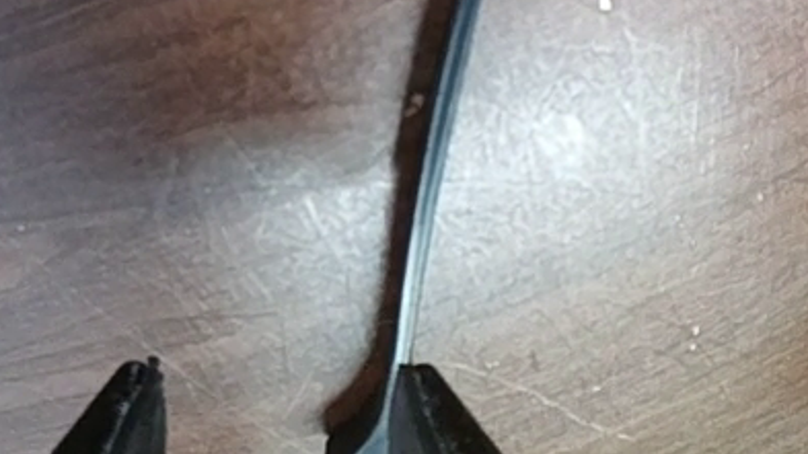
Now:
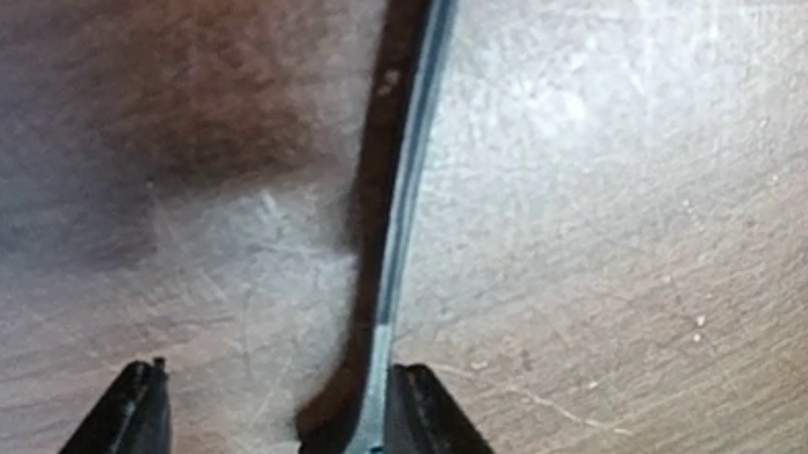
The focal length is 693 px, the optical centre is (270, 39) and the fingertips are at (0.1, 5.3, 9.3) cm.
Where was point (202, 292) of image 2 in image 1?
[248, 288]
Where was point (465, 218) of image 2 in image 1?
[479, 226]
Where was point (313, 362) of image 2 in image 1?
[343, 357]
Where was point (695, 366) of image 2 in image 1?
[693, 375]
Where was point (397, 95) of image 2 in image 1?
[422, 115]
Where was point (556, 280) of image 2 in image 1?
[560, 286]
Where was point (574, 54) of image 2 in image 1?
[573, 82]
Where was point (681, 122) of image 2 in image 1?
[670, 144]
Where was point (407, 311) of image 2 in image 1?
[428, 311]
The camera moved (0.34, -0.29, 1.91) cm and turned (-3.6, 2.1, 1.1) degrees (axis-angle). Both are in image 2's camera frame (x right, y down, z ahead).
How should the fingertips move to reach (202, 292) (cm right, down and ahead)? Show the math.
Same point in image 1: (248, 288)
Lens distortion: small
Without the rotation = (248, 288) rotated by (3.6, -2.1, -1.1) degrees = (228, 241)
Shift in y = 241 − 292 = -51 px
Pixels from centre = 241 − 39 = 202 px
Depth = (focal length × move down − pixels from centre × move ahead) ÷ shift = (693 × (-0.29) − 202 × 1.91) ÷ (-51) = (-200.97 − 385.82) ÷ (-51) = -586.79 ÷ (-51) = 11.5 cm
Right of the camera ≈ -1.2 cm
Down from the camera ≈ 4.4 cm
From the fingertips = (right, down, depth) − fingertips = (-1.2, 4.4, 11.5) − (0.1, 5.3, 9.3) = (-1.3, -0.9, 2.2) cm
Between the fingers? no
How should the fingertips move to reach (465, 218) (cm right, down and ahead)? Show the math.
Same point in image 1: (479, 226)
Lens distortion: significant, but it mostly cancels in the depth
Without the rotation = (479, 226) rotated by (3.6, -2.1, -1.1) degrees = (452, 175)
Shift in y = 175 − 218 = -43 px
Pixels from centre = 175 − 39 = 136 px
Depth = (focal length × move down − pixels from centre × move ahead) ÷ shift = (693 × (-0.29) − 136 × 1.91) ÷ (-43) = (-200.97 − 259.76) ÷ (-43) = -460.73 ÷ (-43) = 10.7 cm
Right of the camera ≈ 3.2 cm
Down from the camera ≈ 2.9 cm
From the fingertips = (right, down, depth) − fingertips = (3.2, 2.9, 10.7) − (0.1, 5.3, 9.3) = (3.1, -2.4, 1.4) cm
Between the fingers? no
